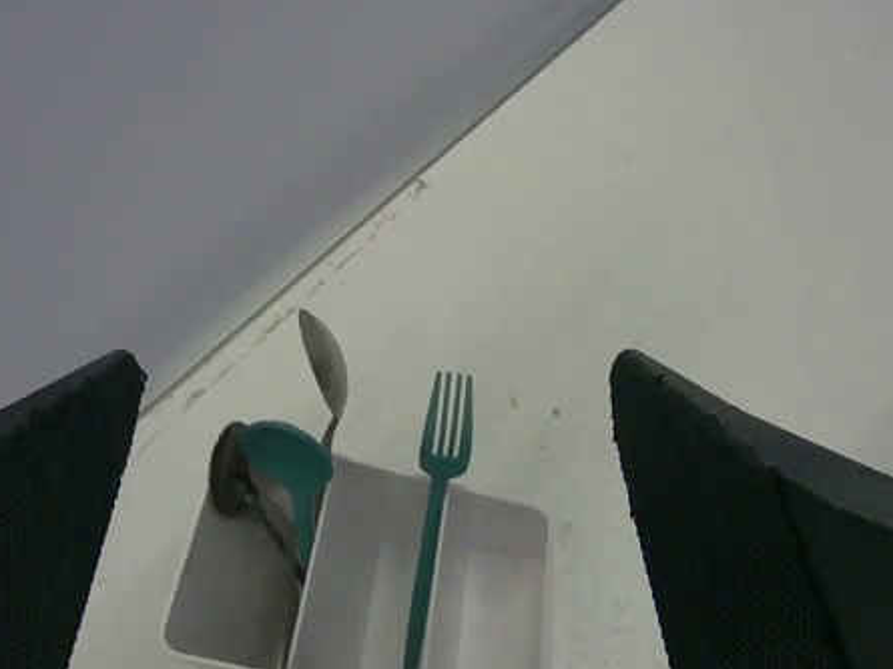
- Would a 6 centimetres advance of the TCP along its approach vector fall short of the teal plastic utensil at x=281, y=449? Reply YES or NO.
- YES.
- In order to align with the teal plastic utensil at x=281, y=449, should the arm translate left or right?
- Left.
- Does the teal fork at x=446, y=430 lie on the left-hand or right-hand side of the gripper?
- Right.
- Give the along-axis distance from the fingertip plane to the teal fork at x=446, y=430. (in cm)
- 10.2 centimetres.
